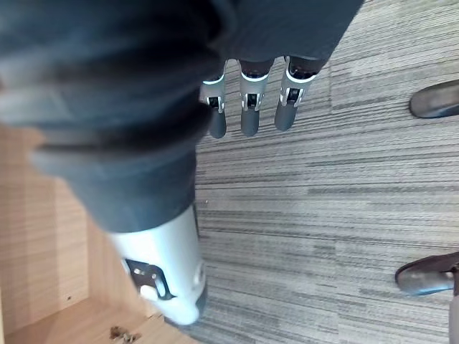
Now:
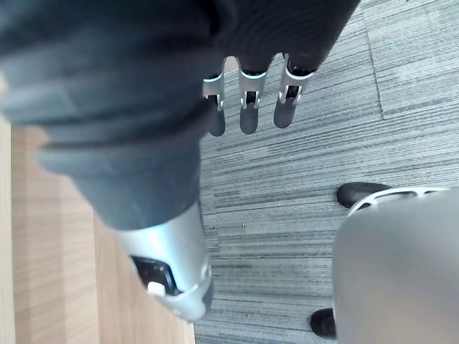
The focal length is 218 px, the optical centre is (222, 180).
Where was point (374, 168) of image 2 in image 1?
[316, 160]
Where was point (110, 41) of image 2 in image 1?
on the gripper
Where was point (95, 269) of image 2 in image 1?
[85, 230]
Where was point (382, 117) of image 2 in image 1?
[330, 112]
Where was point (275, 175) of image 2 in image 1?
[236, 160]
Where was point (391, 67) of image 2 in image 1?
[346, 62]
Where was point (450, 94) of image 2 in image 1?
[394, 93]
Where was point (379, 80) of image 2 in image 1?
[332, 74]
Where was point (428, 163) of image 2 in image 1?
[363, 159]
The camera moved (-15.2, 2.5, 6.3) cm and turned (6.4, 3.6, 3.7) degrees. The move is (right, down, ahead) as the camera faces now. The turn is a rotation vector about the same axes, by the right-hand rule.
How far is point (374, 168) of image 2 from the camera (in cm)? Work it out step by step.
Same point in image 1: (316, 160)
Lens distortion: small
Without the rotation = (316, 160) rotated by (-6.4, -3.6, -3.7) degrees = (299, 179)
Disparity in x = 299 - 374 = -75 px
Pixels from centre = 299 - 222 = 77 px
Depth = (focal length * move right - pixels from centre * move ahead) / disparity = (218 * (-15.2) - 77 * 6.3) / (-75) = (-3313.6 - 485.1) / (-75) = -3798.7 / (-75) = 50.6 cm
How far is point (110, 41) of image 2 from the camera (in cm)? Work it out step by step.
Same point in image 1: it moves with the camera, so can't triangulate
Estimated depth ~ 3.2 cm
